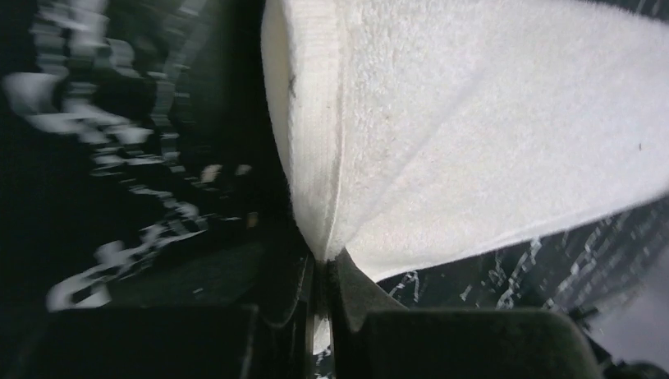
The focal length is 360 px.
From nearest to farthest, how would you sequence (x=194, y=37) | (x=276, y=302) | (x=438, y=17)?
(x=276, y=302) < (x=194, y=37) < (x=438, y=17)

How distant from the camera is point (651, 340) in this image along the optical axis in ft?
2.32

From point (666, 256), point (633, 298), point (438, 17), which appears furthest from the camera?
point (633, 298)

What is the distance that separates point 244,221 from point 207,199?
0.063 feet

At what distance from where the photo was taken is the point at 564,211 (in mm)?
297

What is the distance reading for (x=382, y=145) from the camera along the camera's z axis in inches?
5.96

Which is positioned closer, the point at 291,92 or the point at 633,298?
the point at 291,92

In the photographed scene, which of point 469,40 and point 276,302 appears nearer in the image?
point 276,302

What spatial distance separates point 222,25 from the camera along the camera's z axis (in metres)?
0.10

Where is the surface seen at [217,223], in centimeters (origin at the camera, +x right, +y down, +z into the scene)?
(-4.5, 1.3, 13.6)

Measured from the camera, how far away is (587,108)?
0.23 metres

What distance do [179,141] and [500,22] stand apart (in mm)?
137

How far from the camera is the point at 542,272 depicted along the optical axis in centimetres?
36.5

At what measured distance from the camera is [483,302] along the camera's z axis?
0.33 meters

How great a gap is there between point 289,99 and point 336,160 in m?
0.03

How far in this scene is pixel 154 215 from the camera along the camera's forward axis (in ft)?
0.40

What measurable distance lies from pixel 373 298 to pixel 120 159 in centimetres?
8.6

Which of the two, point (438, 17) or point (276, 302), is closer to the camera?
point (276, 302)

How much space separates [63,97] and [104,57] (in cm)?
1.5

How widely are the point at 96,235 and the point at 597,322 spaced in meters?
0.85

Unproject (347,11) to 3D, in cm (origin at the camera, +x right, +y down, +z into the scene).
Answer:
(0.4, -5.8, 11.6)

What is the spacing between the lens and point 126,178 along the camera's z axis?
11.0 cm

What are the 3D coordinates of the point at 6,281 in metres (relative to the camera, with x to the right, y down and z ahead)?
(-0.103, 0.029, 0.108)
